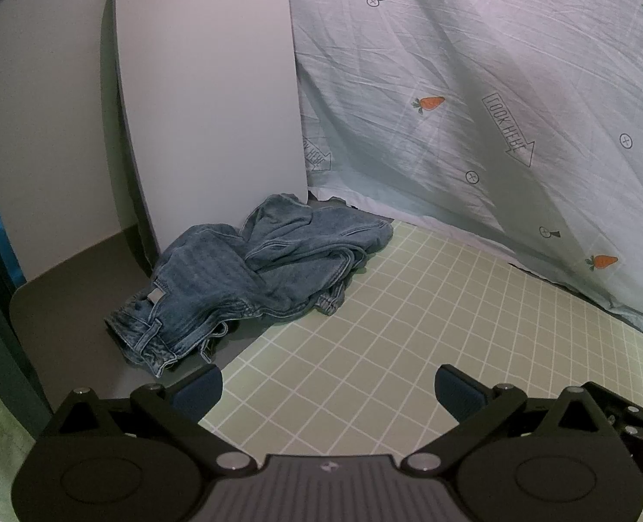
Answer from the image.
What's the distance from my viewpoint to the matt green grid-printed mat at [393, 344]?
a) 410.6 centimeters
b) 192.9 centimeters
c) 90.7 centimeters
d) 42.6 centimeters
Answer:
d
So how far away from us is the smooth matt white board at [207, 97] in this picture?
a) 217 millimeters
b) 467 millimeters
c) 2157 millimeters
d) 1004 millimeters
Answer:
b
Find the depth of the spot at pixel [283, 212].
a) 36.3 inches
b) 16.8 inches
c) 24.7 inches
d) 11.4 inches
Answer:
c
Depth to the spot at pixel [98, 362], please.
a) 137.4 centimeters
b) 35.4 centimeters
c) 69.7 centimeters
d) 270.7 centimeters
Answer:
b
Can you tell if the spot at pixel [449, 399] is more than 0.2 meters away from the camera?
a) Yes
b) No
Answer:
b
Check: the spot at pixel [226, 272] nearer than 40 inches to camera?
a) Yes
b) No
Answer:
a
